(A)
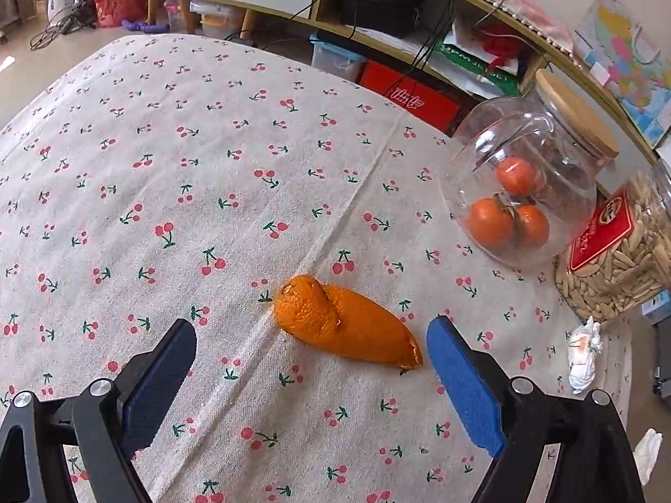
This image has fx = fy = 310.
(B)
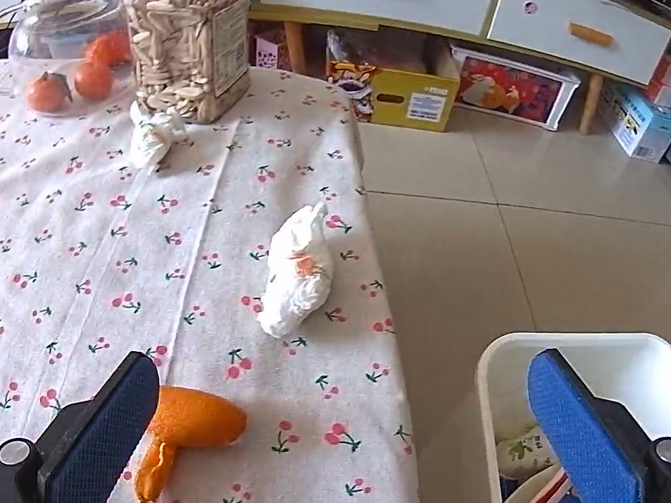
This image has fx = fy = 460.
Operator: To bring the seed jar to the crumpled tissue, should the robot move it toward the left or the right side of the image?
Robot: right
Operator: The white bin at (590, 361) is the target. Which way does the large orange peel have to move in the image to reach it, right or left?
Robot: right
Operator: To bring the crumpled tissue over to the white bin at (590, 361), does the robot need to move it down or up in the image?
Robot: down
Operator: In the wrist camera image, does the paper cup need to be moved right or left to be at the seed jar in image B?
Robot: left
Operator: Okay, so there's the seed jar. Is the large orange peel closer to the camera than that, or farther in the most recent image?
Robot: closer
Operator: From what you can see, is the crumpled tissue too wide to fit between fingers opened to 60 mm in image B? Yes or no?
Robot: no
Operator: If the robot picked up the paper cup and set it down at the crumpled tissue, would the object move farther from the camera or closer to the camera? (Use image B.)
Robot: closer
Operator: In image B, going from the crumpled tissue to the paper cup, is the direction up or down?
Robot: down
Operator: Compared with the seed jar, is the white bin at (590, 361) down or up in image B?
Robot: down
